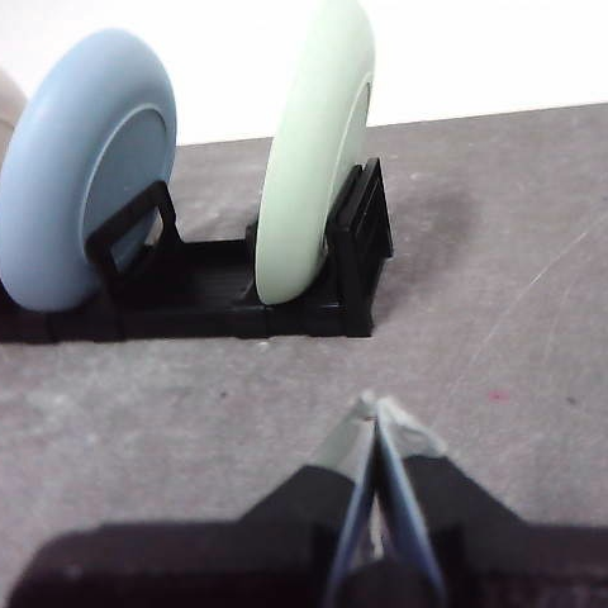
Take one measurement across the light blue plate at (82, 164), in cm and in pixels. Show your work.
True size ≈ 18.0 cm
Edges: (5, 287), (155, 54)
Apparent size = √((155 − 5)² + (287 − 54)²) = 277 px
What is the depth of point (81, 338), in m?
0.413
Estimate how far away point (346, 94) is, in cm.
30.3
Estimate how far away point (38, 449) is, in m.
0.324
